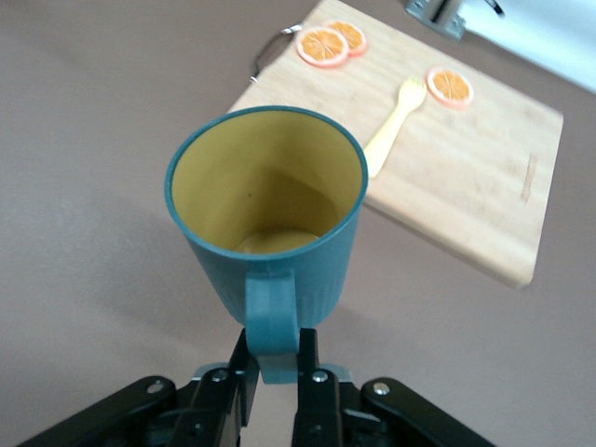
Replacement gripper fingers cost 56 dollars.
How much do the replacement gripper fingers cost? They cost 56 dollars.
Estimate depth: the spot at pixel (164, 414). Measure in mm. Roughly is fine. 106 millimeters.
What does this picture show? A black gripper is at the handle of a blue mug above a greyish surface, with a wooden board holding a fork and orange slices behind it.
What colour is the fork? The fork is pale yellow.
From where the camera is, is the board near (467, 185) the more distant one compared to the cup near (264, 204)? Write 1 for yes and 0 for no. 1
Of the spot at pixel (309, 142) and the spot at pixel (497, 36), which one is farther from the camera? The spot at pixel (497, 36).
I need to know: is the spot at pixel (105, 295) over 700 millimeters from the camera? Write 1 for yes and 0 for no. 0
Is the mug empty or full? It looks empty.
